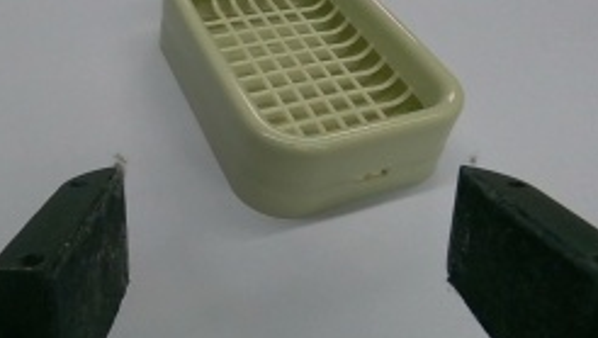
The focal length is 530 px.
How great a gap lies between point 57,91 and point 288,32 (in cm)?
10.1

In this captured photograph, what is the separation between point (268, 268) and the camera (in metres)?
0.170

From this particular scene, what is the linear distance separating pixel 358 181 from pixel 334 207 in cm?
1.3

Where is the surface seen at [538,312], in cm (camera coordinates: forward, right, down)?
(8.3, 3.5, 2.1)

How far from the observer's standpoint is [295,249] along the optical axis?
6.95 inches

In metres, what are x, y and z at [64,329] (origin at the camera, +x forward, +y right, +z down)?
(0.068, -0.032, 0.022)

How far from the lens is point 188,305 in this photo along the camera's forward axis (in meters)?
0.156

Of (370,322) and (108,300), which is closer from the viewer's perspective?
(108,300)

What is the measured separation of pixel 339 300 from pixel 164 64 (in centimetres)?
12.8

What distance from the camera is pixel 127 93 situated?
0.211m

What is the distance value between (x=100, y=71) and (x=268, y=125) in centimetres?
9.4

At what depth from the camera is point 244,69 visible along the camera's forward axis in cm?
21.1

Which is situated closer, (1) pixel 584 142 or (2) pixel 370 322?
(2) pixel 370 322

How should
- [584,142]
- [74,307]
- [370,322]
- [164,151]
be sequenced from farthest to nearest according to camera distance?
[584,142], [164,151], [370,322], [74,307]

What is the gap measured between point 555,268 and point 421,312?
9.6 centimetres

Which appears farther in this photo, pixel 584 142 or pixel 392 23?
pixel 584 142

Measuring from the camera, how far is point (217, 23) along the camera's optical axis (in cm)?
22.7

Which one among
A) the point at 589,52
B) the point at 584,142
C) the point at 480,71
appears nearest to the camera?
the point at 584,142

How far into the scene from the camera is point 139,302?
15.3 centimetres

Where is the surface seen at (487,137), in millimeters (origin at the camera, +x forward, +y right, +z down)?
(233, 78, -13)

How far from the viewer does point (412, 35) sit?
21.4cm

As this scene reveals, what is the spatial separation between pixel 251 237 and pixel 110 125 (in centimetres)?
7.3

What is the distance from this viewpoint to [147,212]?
0.174m
